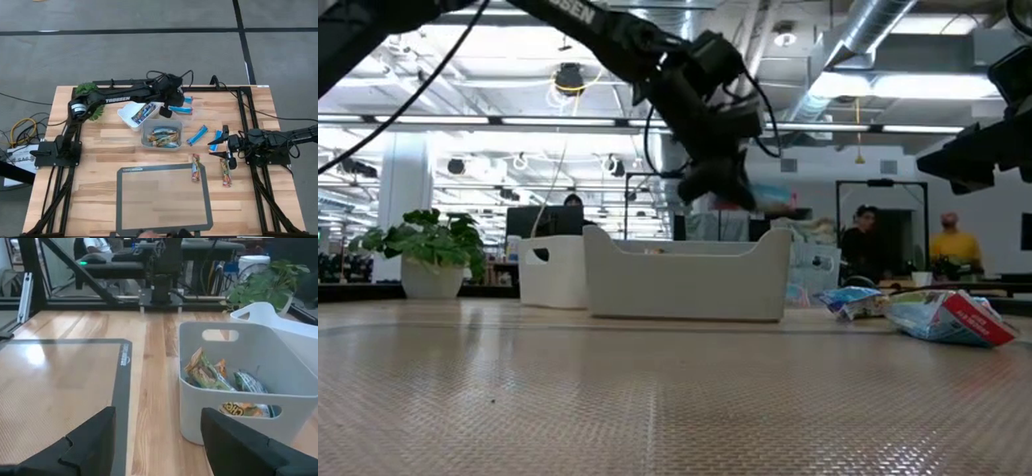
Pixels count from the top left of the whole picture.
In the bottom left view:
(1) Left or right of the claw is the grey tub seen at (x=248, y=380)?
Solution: right
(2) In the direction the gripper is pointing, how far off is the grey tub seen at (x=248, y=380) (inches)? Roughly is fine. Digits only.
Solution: 9
